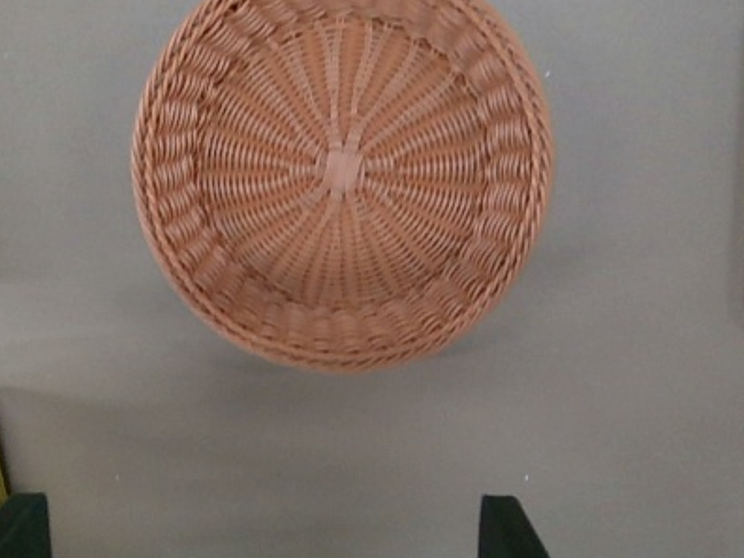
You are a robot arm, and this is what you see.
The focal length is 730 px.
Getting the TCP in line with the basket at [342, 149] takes 1.1 inches right and 3.1 inches up.
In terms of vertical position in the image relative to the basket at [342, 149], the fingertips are further down.
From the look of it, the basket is 21.4 inches from the camera.
